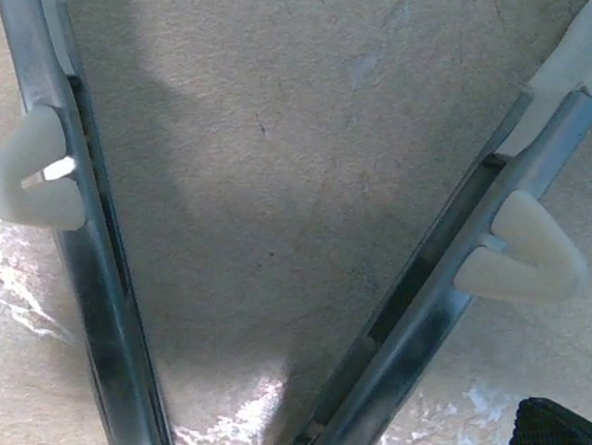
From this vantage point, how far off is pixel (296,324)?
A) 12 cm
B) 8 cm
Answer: A
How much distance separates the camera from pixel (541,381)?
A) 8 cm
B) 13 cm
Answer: B
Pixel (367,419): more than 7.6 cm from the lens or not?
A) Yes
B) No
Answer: A
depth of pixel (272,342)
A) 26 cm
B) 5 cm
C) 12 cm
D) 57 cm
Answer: C
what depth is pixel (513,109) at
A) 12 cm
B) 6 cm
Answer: A
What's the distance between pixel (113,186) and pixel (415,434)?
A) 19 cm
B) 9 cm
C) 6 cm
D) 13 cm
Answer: B
